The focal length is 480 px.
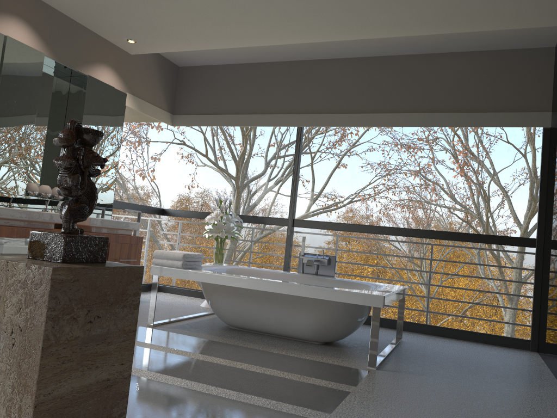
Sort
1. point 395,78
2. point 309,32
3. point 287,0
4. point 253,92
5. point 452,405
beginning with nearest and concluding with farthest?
point 452,405 → point 287,0 → point 309,32 → point 395,78 → point 253,92

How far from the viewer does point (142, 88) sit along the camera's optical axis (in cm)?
581

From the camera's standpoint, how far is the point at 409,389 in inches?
114

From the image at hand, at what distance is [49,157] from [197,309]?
2172 millimetres

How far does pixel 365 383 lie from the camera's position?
2924 millimetres

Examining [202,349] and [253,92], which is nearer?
[202,349]

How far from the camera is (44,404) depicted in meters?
1.08

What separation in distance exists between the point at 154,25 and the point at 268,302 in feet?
9.55

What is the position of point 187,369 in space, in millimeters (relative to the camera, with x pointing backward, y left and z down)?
(-2847, 535, 977)

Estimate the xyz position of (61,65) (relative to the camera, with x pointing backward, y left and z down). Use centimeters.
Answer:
(-471, 212, -136)

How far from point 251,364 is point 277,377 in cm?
30

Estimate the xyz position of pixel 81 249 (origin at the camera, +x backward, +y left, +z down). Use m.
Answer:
(-1.26, 0.51, 0.12)

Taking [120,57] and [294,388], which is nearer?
[294,388]

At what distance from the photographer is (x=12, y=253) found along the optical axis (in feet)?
12.6

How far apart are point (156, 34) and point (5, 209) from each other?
2307 mm

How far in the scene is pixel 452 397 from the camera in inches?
111

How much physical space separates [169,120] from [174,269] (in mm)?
2946

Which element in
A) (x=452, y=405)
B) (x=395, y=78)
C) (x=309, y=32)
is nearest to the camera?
(x=452, y=405)

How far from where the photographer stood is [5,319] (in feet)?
3.66

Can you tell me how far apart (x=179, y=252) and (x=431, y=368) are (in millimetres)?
2150

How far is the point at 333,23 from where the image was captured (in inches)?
170

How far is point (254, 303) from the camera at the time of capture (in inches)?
155

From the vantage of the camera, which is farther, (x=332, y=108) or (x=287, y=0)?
(x=332, y=108)
